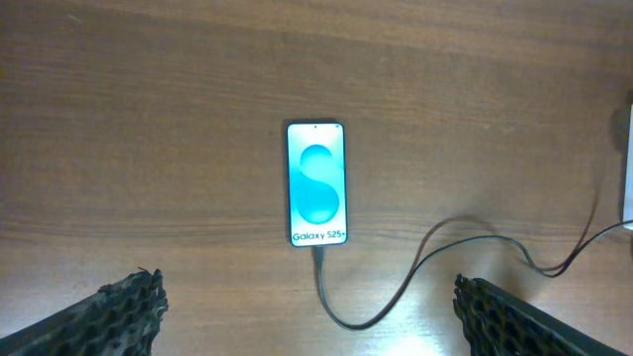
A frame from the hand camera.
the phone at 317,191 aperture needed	75 millimetres.
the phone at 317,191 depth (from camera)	416 millimetres.
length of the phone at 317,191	157 millimetres.
